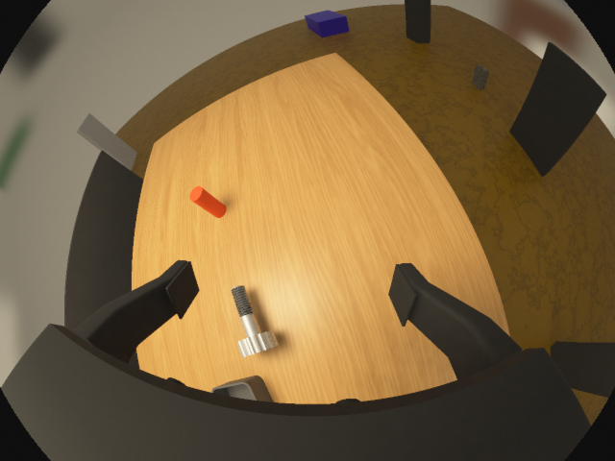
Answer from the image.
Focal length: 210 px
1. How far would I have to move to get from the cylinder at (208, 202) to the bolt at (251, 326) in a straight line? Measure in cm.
roughly 19.1 cm
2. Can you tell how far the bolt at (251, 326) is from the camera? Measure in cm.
roughly 23.3 cm
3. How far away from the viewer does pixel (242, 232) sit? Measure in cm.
roughly 31.9 cm
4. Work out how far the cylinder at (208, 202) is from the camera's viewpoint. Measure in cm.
roughly 30.1 cm
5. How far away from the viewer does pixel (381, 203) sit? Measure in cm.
roughly 27.7 cm
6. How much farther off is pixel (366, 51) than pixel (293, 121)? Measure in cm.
roughly 124.2 cm
